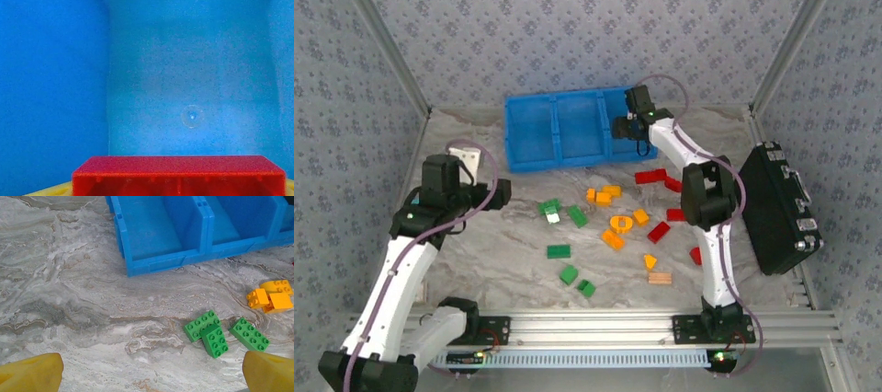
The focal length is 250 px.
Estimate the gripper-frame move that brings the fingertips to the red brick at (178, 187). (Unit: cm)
left 0.0 / up 1.8 / back 1.6
